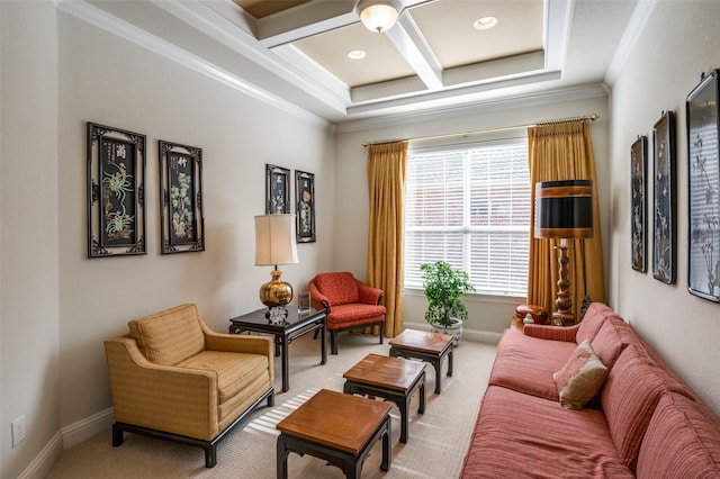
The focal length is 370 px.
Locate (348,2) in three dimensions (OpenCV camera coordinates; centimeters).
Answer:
(-8, -167, 261)

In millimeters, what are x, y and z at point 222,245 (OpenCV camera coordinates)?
(-1341, 60, 3588)

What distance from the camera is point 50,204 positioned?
224 cm

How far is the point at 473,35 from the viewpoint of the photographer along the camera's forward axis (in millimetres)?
3283

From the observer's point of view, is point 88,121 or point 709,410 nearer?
point 709,410

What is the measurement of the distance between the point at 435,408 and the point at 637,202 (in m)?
2.13

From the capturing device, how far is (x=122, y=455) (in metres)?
2.30

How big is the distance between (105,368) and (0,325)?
90 cm

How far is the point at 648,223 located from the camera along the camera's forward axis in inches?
93.3

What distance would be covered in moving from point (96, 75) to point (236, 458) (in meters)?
2.70

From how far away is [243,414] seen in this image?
252cm

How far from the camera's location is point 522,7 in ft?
9.41

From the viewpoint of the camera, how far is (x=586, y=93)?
3.96m

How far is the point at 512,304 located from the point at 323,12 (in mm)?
3646

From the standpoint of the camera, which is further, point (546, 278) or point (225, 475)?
point (546, 278)

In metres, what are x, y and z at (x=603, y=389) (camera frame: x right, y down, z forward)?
(1.32, 0.81, 1.99)

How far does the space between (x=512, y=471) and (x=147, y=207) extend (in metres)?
2.92

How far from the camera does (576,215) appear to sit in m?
3.28

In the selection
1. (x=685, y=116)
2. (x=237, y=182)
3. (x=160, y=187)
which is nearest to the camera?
(x=685, y=116)

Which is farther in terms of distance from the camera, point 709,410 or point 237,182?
point 237,182

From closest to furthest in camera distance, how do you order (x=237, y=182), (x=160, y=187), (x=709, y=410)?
(x=709, y=410), (x=160, y=187), (x=237, y=182)

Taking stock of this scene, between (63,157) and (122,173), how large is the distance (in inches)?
14.7

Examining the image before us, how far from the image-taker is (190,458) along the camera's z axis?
228 cm
